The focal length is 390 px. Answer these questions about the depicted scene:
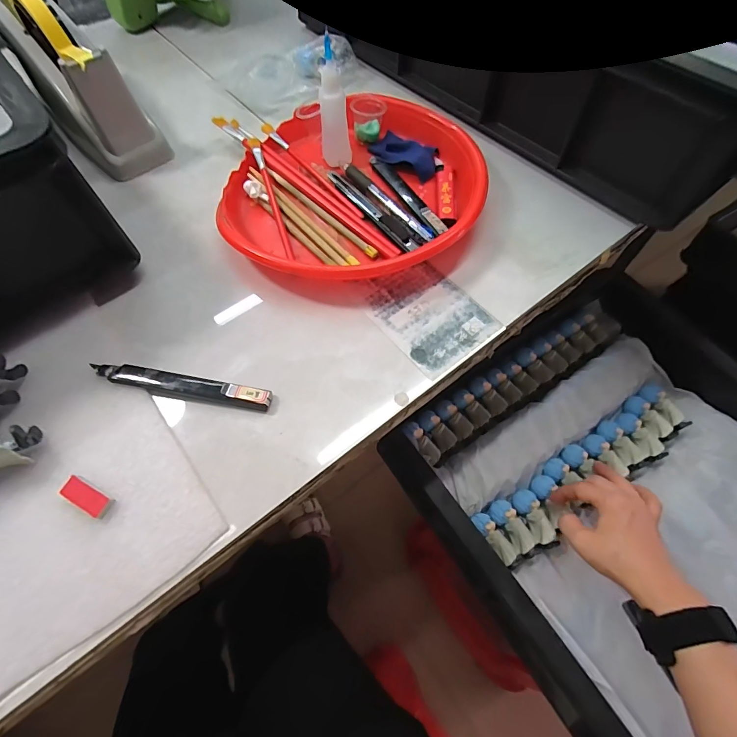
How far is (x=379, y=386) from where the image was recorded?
29.4cm

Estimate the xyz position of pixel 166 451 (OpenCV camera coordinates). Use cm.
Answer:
(-14.0, 5.7, 26.8)

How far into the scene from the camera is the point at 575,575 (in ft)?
1.33

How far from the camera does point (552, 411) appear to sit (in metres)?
0.47

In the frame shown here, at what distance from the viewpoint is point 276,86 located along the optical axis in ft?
1.52

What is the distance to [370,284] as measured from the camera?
0.34 m

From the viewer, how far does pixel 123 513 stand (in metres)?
0.25

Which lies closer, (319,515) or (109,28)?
(109,28)

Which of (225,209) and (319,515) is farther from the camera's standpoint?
(319,515)

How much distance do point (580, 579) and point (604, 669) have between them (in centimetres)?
7.6

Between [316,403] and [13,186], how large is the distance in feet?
0.78

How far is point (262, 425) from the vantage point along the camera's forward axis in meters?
0.28

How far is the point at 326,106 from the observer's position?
37.3cm

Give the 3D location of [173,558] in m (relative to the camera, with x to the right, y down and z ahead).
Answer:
(-0.119, 0.116, 0.237)

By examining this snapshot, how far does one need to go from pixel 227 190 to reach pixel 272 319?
0.502 ft

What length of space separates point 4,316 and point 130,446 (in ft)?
0.52

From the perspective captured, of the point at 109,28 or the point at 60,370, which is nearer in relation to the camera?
the point at 60,370

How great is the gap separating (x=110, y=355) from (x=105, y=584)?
0.536 ft

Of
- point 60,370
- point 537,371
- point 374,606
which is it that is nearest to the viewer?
point 60,370

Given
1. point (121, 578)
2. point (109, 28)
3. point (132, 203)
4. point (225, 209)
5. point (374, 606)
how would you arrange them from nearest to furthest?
point (121, 578)
point (225, 209)
point (132, 203)
point (109, 28)
point (374, 606)

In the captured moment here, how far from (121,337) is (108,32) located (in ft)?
1.94

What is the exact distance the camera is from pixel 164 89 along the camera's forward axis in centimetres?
50.3

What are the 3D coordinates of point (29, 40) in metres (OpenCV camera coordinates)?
(-0.339, -0.328, 0.388)
